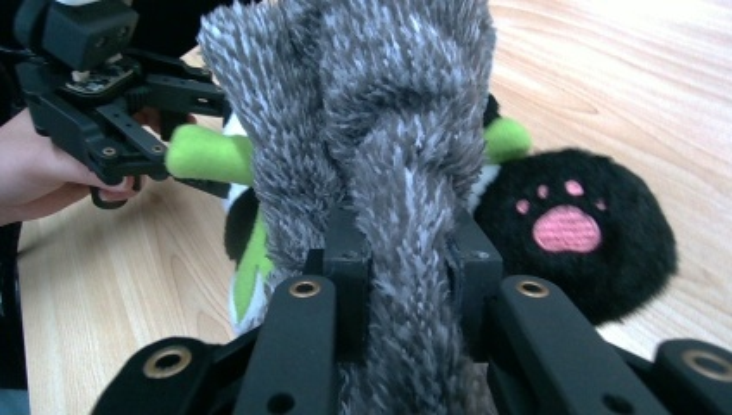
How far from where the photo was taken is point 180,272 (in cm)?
27.4

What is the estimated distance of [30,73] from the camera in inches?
7.74

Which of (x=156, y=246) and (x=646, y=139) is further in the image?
(x=156, y=246)

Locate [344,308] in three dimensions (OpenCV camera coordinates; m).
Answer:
(-0.004, 0.020, 0.076)

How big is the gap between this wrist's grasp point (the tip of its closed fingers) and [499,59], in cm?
24.3

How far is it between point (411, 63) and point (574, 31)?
0.282 m

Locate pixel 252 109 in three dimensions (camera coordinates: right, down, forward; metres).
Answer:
(-0.028, -0.024, 0.092)

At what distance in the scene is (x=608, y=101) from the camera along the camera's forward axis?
0.249 metres

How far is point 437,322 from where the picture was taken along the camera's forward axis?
0.241 feet

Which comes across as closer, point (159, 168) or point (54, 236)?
point (159, 168)

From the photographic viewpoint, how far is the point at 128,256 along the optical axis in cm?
29.7

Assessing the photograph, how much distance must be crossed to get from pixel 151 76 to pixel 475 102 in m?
0.231

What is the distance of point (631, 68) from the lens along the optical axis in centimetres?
25.7

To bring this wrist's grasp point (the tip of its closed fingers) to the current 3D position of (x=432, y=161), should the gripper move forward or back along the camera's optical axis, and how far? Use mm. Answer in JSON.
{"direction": "back", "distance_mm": 31}

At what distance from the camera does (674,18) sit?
27.0 centimetres

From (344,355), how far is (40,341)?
317mm

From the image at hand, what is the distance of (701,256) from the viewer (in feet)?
0.608

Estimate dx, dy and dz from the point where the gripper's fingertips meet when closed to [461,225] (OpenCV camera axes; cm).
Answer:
(1.3, -0.2, -2.8)

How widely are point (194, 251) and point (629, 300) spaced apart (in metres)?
0.270

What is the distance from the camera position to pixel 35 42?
0.622 feet

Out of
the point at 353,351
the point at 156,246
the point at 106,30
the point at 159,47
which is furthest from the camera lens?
the point at 159,47

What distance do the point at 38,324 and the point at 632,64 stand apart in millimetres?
477

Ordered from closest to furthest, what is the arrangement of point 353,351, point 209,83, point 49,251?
point 353,351 → point 209,83 → point 49,251

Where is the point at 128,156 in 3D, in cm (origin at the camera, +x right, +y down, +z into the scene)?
(-12.2, -2.6, 19.2)

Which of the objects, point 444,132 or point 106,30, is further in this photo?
point 106,30

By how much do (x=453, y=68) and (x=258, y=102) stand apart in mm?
47

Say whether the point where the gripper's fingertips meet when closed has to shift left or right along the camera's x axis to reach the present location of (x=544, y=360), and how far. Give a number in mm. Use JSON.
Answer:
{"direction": "right", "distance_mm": 17}
